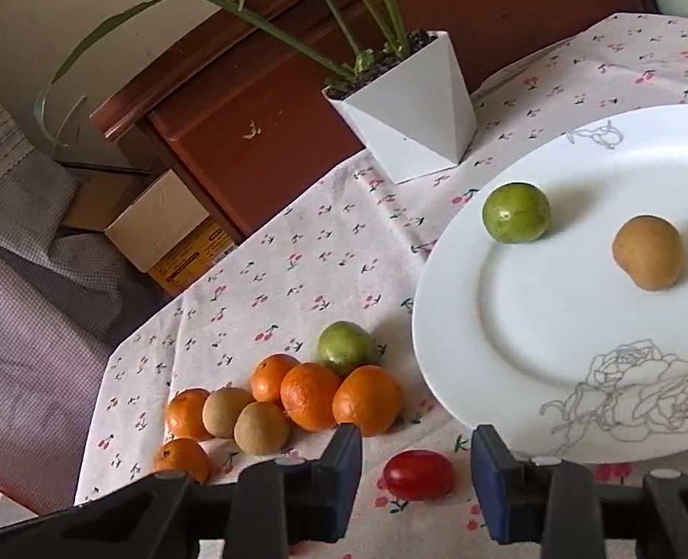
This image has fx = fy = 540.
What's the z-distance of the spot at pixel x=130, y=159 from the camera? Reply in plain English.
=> About 825 millimeters.
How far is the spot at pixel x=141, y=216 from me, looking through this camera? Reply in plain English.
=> The camera is 582 millimeters from the spot at pixel x=141, y=216.
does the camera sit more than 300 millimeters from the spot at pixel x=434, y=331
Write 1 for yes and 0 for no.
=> 0
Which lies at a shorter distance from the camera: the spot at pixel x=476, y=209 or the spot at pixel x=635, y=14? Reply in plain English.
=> The spot at pixel x=476, y=209 is the nearer one.
